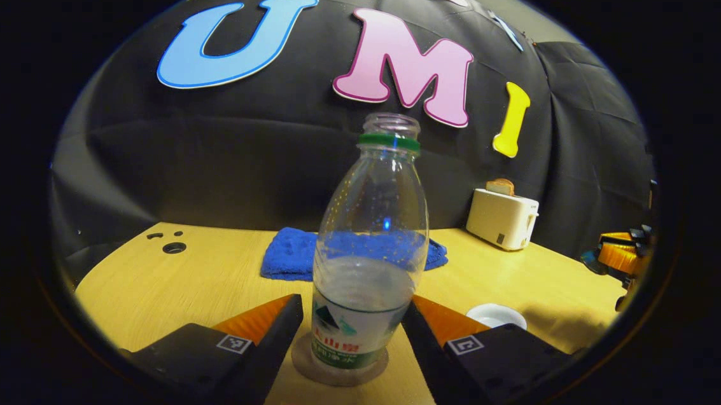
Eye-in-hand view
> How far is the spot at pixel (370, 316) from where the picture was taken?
Roughly 3.7 in
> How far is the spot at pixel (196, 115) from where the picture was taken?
Roughly 10.4 in
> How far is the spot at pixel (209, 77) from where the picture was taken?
Roughly 9.1 in
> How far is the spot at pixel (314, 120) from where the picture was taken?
Roughly 13.8 in
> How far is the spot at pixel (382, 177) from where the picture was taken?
Roughly 3.7 in
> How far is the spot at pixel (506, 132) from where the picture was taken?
Roughly 19.7 in
